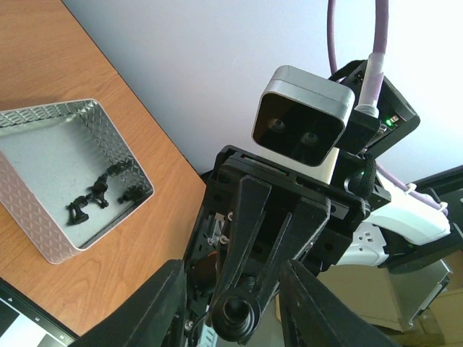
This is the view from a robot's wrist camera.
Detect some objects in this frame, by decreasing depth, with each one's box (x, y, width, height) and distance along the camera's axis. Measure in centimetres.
small black plastic part: [118, 186, 27, 17], 45.3 cm
small black plastic part: [106, 160, 26, 16], 45.1 cm
small black plastic part: [87, 174, 22, 35], 40.3 cm
gray plastic basket: [0, 99, 154, 165], 37.3 cm
small black plastic part: [68, 196, 21, 29], 35.8 cm

